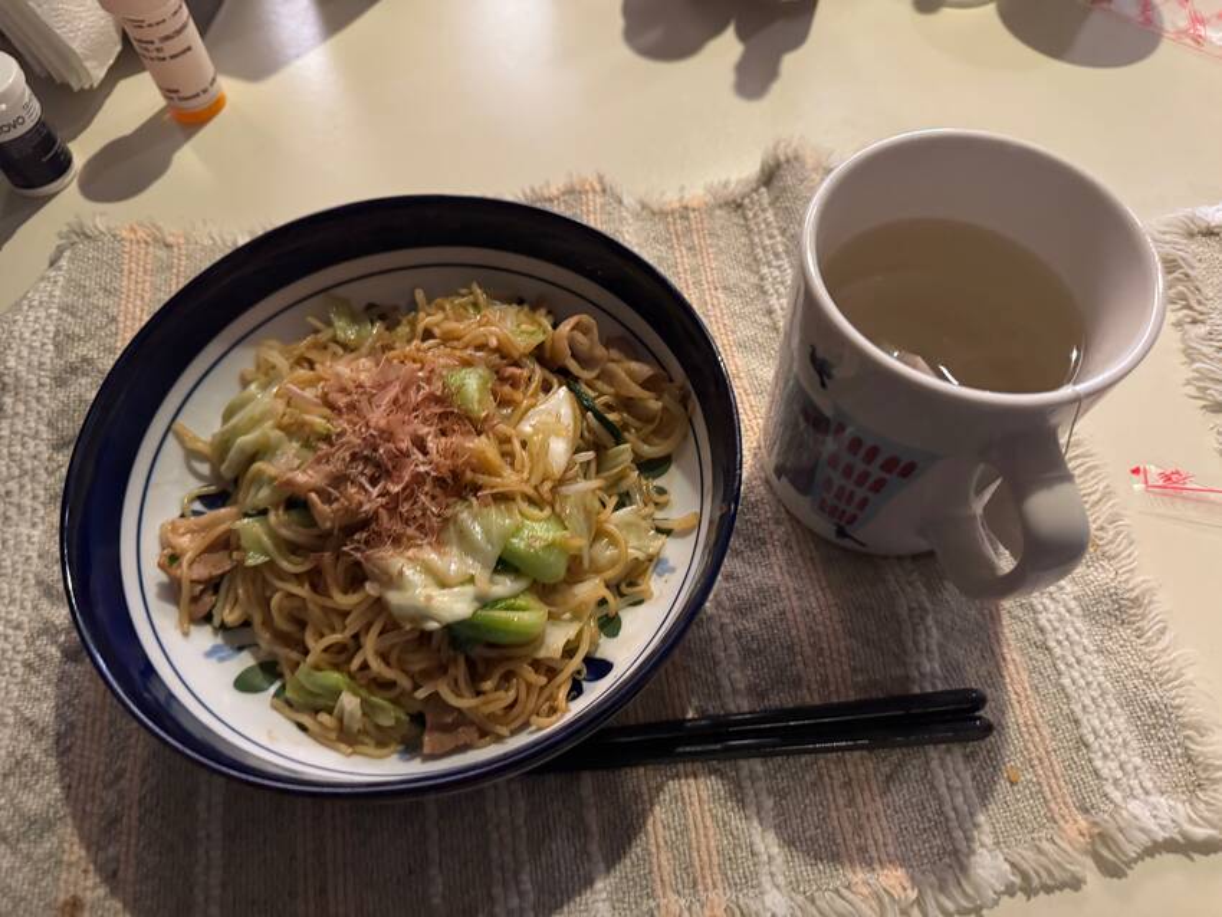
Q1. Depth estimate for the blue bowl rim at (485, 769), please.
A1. 26.9 cm

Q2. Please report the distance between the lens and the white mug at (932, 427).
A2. 27.4 cm

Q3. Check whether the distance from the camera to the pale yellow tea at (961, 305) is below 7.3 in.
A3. No

